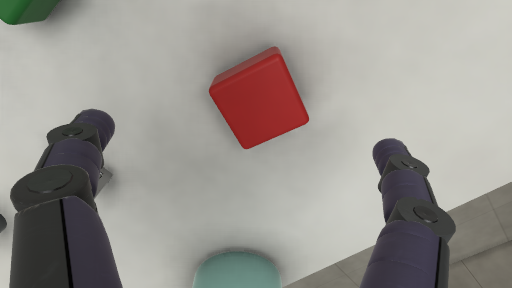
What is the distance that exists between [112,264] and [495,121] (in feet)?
0.864

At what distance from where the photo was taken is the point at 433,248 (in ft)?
0.242

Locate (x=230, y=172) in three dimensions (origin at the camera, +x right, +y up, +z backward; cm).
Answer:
(-2.2, -2.4, -22.7)

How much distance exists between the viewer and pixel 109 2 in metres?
0.163

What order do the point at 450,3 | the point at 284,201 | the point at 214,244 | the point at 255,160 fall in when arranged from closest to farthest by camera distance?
the point at 450,3
the point at 255,160
the point at 284,201
the point at 214,244

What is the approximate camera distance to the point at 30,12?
5.75 inches

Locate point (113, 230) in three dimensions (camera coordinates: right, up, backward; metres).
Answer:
(-0.141, -0.086, -0.262)

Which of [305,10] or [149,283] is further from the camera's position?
[149,283]

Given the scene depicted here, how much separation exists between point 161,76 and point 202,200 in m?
0.116

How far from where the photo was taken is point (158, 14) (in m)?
0.166

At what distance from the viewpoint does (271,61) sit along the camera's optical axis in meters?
0.152

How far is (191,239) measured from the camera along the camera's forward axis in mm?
269

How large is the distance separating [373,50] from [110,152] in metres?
0.214

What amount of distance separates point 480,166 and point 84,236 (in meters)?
0.282

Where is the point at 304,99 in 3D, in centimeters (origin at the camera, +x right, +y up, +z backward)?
(3.6, 3.3, -19.4)

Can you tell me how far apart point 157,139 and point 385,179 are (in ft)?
0.548

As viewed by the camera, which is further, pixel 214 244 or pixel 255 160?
pixel 214 244

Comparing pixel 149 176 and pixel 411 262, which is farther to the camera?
pixel 149 176

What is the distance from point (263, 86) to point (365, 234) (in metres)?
0.195

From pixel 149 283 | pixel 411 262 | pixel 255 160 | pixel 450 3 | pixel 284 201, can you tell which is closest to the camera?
pixel 411 262

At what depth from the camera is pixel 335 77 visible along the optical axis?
0.186 metres

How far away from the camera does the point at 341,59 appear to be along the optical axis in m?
0.180

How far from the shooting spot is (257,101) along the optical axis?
6.43 inches
